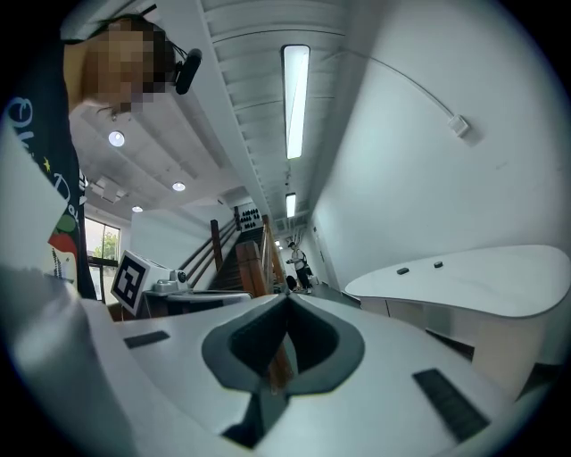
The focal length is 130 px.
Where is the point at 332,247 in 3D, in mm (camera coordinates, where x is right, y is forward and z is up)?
(969, 2835, -412)

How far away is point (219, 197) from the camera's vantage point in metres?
5.776

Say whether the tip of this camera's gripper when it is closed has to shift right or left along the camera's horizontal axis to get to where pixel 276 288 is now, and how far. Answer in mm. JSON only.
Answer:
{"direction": "left", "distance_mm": 195}

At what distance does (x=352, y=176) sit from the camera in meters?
1.427

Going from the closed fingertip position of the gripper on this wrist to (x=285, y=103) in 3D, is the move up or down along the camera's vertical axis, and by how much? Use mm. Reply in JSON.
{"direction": "up", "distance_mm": 1111}

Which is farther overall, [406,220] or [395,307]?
[406,220]

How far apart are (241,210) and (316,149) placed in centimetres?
559.6

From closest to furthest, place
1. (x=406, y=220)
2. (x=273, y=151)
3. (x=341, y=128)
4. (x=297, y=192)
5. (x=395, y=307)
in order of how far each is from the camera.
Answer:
(x=395, y=307) → (x=406, y=220) → (x=341, y=128) → (x=273, y=151) → (x=297, y=192)

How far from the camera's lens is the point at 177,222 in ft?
6.830

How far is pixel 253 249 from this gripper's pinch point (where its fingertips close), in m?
0.994

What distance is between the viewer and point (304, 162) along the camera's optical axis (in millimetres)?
2226

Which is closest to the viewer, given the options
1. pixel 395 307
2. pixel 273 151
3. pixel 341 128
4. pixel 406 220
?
pixel 395 307

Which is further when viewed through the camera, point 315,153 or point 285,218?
point 285,218

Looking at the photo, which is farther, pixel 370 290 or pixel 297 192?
pixel 297 192

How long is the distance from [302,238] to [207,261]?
3252 millimetres

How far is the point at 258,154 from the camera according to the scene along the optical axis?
1811 mm

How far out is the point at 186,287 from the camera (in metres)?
0.177

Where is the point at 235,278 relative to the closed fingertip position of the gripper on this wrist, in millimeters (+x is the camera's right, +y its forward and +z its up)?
(-1043, 2442, -966)

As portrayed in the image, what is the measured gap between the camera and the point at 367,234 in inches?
58.06

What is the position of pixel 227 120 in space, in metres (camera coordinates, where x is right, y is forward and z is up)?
(-0.584, 1.031, 1.040)

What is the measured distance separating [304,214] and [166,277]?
13.513 feet

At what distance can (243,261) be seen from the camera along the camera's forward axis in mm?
1028

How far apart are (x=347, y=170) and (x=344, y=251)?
1367mm

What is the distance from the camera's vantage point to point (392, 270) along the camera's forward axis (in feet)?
2.806

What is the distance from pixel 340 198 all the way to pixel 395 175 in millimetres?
1059

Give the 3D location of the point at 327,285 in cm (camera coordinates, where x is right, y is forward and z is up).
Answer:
(130.7, 411.1, -183.8)

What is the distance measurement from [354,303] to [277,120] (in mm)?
3117
